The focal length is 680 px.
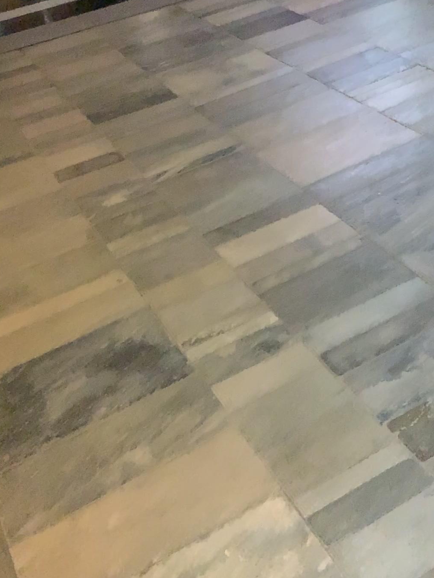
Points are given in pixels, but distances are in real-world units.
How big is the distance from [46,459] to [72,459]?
7 centimetres

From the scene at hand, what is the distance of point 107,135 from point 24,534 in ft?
6.56

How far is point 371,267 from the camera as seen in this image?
7.19 feet

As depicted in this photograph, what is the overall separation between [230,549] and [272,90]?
2.37 m

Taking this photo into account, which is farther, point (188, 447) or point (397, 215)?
point (397, 215)

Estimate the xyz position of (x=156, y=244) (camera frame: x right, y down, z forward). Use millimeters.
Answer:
(-217, -158, 2448)

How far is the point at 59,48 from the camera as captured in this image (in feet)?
13.7

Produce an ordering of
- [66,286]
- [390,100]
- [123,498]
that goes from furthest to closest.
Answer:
1. [390,100]
2. [66,286]
3. [123,498]

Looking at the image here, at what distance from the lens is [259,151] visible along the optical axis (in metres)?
2.87

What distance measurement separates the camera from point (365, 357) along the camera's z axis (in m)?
1.90

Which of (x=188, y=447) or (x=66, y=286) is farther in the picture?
(x=66, y=286)

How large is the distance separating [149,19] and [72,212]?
222cm

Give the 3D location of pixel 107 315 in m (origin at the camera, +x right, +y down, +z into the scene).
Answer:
(-0.35, 0.08, 2.19)

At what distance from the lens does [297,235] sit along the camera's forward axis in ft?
7.80

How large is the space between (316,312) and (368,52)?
2011mm

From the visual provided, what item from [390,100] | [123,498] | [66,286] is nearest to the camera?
[123,498]

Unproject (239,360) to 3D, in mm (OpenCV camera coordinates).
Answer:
(65, 204, 1961)

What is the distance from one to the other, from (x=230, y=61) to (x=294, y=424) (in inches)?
97.5

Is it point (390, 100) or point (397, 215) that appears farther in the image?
point (390, 100)

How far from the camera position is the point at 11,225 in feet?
8.81

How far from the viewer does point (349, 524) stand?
152 cm

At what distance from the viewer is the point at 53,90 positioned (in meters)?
3.67

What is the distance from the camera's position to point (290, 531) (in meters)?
1.53
